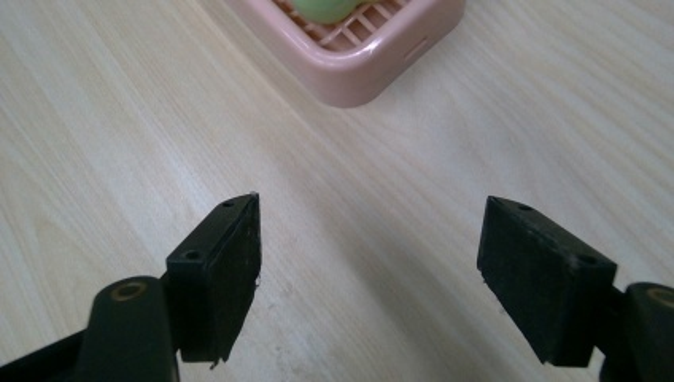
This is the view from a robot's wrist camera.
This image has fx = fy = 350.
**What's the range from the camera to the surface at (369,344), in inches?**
around 5.7 in

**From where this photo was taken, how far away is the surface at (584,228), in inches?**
around 5.6 in

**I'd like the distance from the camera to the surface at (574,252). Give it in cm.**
around 6.6 cm

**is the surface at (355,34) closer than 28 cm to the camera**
yes

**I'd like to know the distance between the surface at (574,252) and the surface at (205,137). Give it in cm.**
around 15.3 cm

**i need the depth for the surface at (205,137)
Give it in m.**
around 0.166 m

